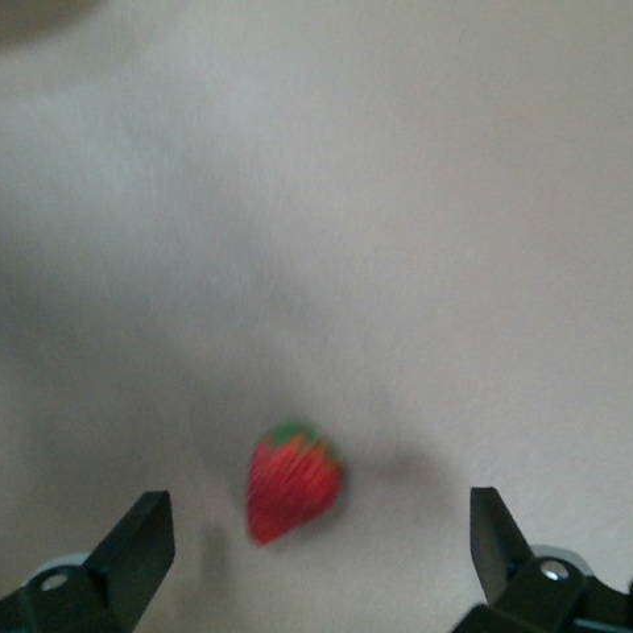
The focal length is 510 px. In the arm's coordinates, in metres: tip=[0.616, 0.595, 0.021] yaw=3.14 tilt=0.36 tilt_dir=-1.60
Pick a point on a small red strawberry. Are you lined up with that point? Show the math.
Small red strawberry: pixel (294, 480)
Where the gripper would land: (324, 500)
Error right in the image ~ -0.011 m
Error up in the image ~ 0.007 m
Image right, in the arm's axes = (cos(yaw), sin(yaw)) = (cos(3.14), sin(3.14)) = (-1.000, 0.002)
Image up, in the arm's axes = (-sin(yaw), cos(yaw)) = (-0.002, -1.000)
Move = error right * image right + error up * image up = -0.011 * (-1.000, 0.002) + 0.007 * (-0.002, -1.000) = (0.011, -0.007) m
New position = tip + move = (0.616, 0.595) + (0.011, -0.007) = (0.627, 0.588) m
Distance to move = sqrt(0.011**2 + (-0.007)**2) = 0.013 m
Lined up (within 0.02 m)? 0.013 < 0.02, so yes
